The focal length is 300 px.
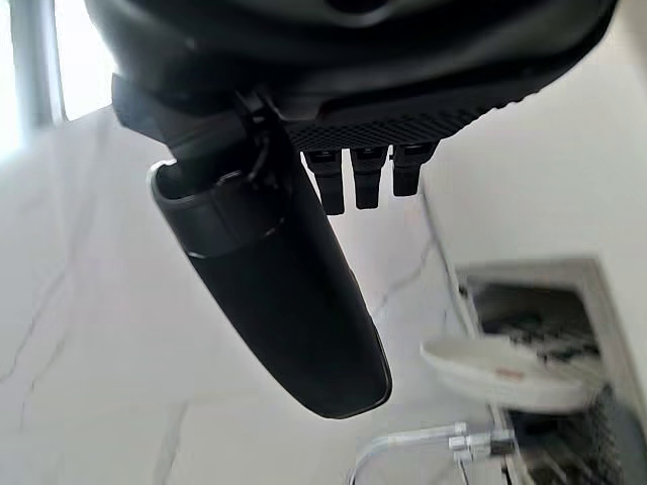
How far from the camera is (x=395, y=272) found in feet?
2.094

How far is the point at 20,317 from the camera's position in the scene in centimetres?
87.4

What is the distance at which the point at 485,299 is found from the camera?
0.419 meters

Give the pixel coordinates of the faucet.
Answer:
(412, 437)

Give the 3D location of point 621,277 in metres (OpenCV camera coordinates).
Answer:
(0.173, 0.015, 0.174)

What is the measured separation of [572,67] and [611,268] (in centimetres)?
19.0

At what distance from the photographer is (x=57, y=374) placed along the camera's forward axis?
82.1cm

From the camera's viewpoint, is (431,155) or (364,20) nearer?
(364,20)

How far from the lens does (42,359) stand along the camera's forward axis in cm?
83.8

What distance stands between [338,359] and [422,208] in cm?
60.9

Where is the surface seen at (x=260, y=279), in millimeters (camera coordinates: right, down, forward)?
(-13, 6, 63)

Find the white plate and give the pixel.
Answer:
[505, 372]

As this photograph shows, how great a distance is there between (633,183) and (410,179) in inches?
4.47

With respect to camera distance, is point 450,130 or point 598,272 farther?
point 598,272

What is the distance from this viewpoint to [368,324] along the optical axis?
0.083 metres

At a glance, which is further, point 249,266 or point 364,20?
point 249,266

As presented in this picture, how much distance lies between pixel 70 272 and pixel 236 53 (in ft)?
3.467

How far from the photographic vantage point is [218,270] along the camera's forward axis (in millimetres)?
61

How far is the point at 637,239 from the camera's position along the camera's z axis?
0.513 ft
